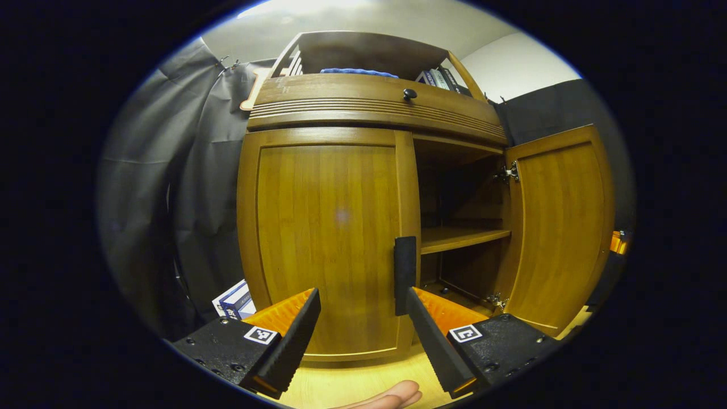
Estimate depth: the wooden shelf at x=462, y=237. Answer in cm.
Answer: Depth: 33.6 cm.
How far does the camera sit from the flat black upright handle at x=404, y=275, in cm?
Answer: Somewhere near 22.4 cm.
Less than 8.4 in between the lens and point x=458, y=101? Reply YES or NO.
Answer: NO
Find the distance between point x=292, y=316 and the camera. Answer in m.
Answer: Looks like 0.095 m.
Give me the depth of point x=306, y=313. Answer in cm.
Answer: Maybe 10.7 cm.
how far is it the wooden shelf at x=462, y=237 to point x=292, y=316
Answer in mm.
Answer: About 353 mm, straight-line.
